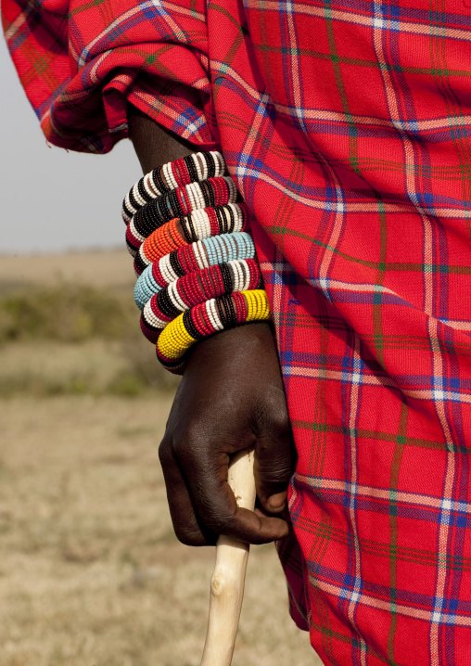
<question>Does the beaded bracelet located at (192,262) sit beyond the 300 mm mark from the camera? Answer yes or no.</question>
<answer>Yes</answer>
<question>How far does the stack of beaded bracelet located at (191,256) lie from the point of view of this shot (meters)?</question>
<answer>Roughly 0.714 m from the viewpoint.</answer>
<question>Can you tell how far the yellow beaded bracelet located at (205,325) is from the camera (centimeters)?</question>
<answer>About 69.7 cm.</answer>
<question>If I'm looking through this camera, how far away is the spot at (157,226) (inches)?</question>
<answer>28.9 in.</answer>
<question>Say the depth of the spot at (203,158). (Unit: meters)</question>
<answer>Its depth is about 0.725 m.</answer>
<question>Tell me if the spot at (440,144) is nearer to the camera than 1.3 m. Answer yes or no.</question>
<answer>Yes</answer>
